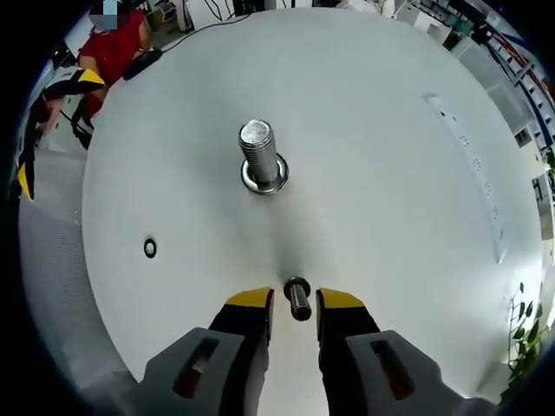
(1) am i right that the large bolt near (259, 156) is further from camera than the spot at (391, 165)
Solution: nope
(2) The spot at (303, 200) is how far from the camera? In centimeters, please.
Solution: 15.0 cm
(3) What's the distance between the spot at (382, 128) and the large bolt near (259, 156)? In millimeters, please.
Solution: 151 mm
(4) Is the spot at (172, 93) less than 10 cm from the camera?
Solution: nope
